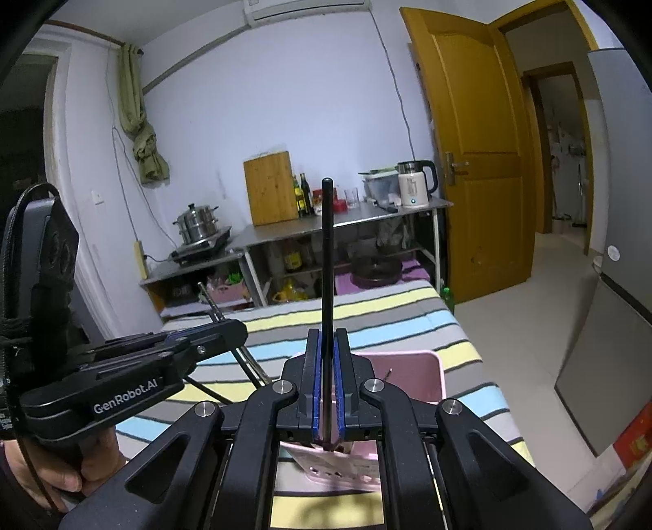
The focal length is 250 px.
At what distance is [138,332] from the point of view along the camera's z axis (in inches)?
45.57

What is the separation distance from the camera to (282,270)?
1593 millimetres

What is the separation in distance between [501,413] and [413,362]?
0.172 meters

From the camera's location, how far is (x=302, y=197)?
59.43 inches

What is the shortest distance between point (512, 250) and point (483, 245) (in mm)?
305

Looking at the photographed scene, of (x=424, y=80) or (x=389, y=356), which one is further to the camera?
(x=424, y=80)

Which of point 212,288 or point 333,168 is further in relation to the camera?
point 333,168

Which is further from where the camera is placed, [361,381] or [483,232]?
[483,232]

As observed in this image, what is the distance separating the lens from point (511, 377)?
0.896 m

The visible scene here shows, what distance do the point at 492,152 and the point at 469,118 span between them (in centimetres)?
24.8

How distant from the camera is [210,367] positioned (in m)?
0.449

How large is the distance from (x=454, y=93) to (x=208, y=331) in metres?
1.547

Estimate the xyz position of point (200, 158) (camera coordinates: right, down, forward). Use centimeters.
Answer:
(-83.6, -77.6, 142.1)

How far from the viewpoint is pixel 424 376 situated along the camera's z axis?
8.46 inches

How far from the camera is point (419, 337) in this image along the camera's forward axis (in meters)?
0.413

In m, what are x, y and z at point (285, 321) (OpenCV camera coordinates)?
(-0.086, 0.109, 0.554)

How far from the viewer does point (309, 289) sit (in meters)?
1.719
